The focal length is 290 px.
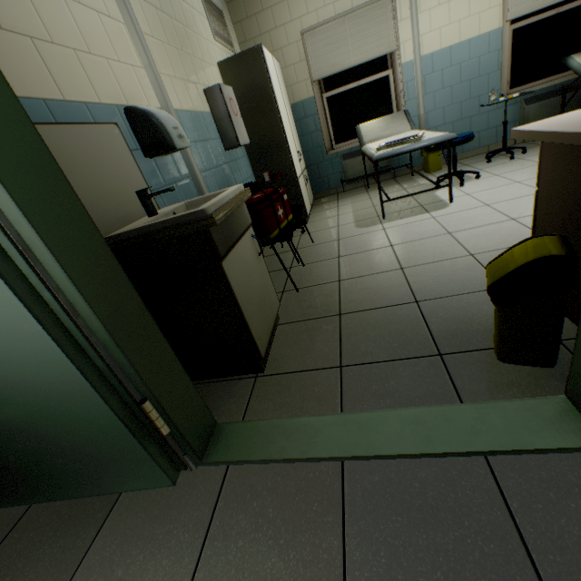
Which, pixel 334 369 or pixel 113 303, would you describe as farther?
pixel 334 369

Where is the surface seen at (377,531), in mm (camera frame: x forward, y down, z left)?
(920, 763, -275)

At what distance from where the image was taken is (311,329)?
196 cm

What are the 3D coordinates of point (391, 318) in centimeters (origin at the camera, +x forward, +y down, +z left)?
(181, 17, -63)

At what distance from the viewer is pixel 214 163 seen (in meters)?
2.89

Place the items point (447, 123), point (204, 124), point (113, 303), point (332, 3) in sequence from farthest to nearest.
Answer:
point (447, 123) → point (332, 3) → point (204, 124) → point (113, 303)

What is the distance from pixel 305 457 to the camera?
1.17 m

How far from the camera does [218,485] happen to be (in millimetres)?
1204

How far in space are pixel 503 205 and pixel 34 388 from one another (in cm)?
361

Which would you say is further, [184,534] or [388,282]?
[388,282]

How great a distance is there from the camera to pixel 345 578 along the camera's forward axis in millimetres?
847

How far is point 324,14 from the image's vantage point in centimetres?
423

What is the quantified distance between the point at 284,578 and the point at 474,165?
5191 millimetres

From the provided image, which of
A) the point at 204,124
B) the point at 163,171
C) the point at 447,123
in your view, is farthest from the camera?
the point at 447,123

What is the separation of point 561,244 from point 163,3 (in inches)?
136

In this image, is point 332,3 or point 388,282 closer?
point 388,282

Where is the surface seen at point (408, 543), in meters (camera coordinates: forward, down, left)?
(0.87, 0.76, -0.36)

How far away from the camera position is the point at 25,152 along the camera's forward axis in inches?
32.2

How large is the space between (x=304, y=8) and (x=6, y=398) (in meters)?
5.65

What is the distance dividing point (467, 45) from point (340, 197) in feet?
8.82

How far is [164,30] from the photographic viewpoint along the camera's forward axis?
2.44m

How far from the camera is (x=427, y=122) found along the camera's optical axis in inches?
185

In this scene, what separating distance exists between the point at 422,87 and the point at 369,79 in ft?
2.68
